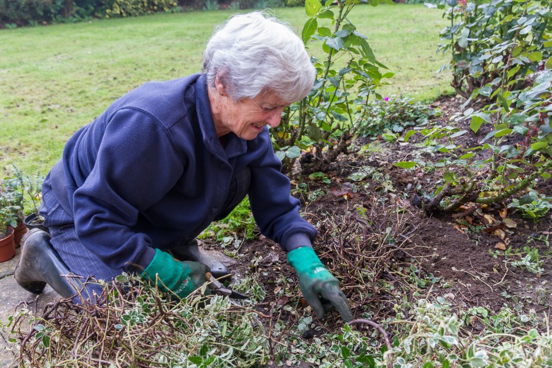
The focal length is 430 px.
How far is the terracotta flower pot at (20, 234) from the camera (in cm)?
274.4
